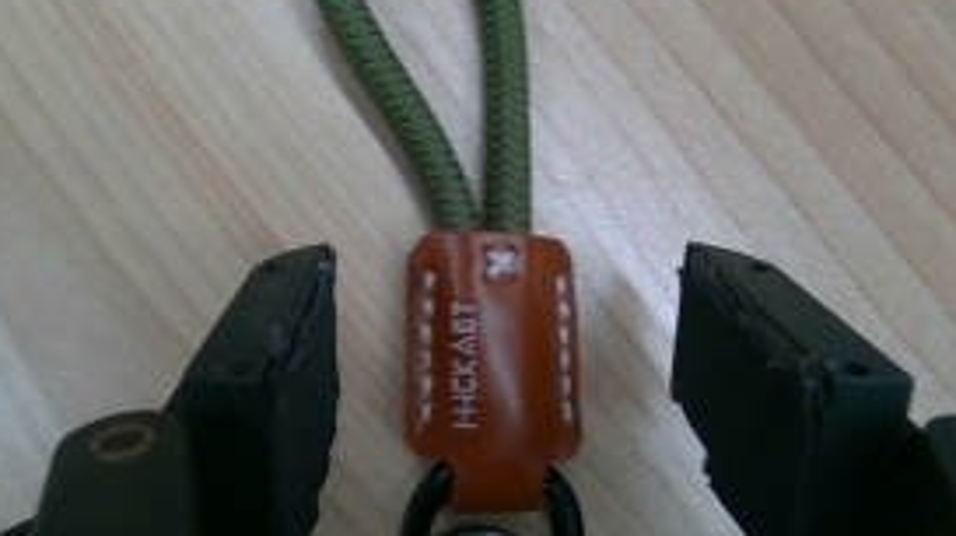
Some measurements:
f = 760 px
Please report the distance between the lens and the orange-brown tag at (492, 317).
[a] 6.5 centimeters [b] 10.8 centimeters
[b] 10.8 centimeters

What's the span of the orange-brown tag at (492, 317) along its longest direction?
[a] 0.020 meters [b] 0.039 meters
[b] 0.039 meters

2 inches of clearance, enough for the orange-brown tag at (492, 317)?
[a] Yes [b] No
[a] Yes

